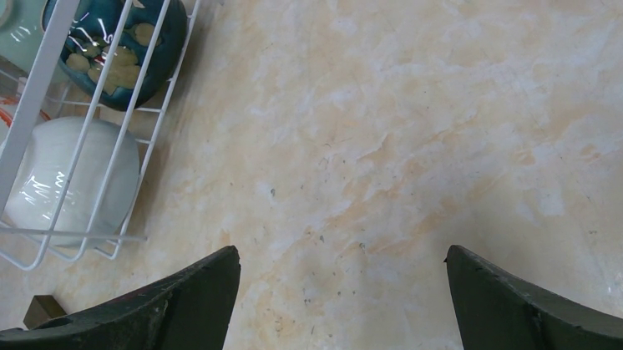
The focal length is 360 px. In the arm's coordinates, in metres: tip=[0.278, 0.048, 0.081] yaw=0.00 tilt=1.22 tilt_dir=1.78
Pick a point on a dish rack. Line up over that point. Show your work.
Dish rack: pixel (36, 96)
Where the gripper would land: (402, 270)
Gap right in the picture: about -0.191 m
Gap up in the picture: about 0.104 m
Picture right, in the arm's axes = (cos(yaw), sin(yaw)) = (cos(0.00), sin(0.00)) = (1.000, 0.000)
Picture up, in the arm's axes = (-sin(yaw), cos(yaw)) = (0.000, 1.000)
Move = gap right * picture right + gap up * picture up = -0.191 * (1.000, 0.000) + 0.104 * (0.000, 1.000) = (-0.191, 0.104) m
Target = tip + move = (0.278, 0.048) + (-0.191, 0.104) = (0.087, 0.152) m
Length of the move = sqrt((-0.191)^2 + 0.104^2) = 0.217 m
Lined up before the move (within 0.02 m)? 0.217 >= 0.02, so no
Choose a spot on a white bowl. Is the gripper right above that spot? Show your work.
White bowl: pixel (33, 198)
Where the gripper would land: (402, 270)
Gap right in the picture: about -0.253 m
Gap up in the picture: about 0.056 m
Picture right, in the arm's axes = (cos(yaw), sin(yaw)) = (cos(0.00), sin(0.00)) = (1.000, 0.000)
Picture up, in the arm's axes = (-sin(yaw), cos(yaw)) = (0.000, 1.000)
Move = gap right * picture right + gap up * picture up = -0.253 * (1.000, 0.000) + 0.056 * (0.000, 1.000) = (-0.253, 0.056) m
Target = tip + move = (0.278, 0.048) + (-0.253, 0.056) = (0.025, 0.104) m
Length of the move = sqrt((-0.253)^2 + 0.056^2) = 0.259 m
Lined up (within 0.02 m)? 0.259 >= 0.02, so no
